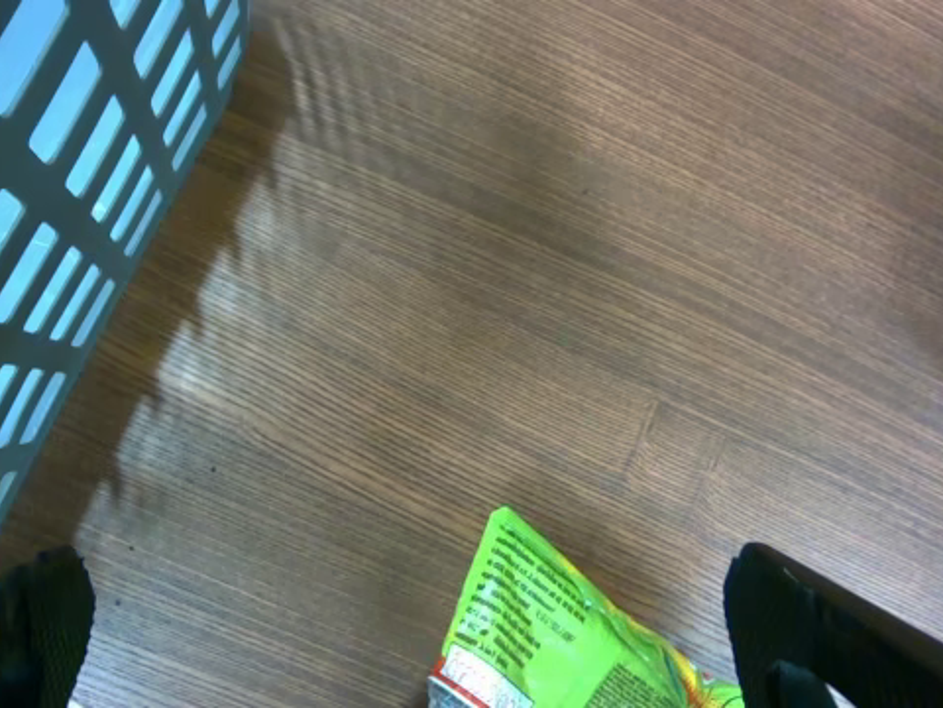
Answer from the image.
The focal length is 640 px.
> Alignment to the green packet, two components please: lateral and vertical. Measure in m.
right: 0.05, down: 0.14
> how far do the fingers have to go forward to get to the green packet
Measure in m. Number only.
0.10
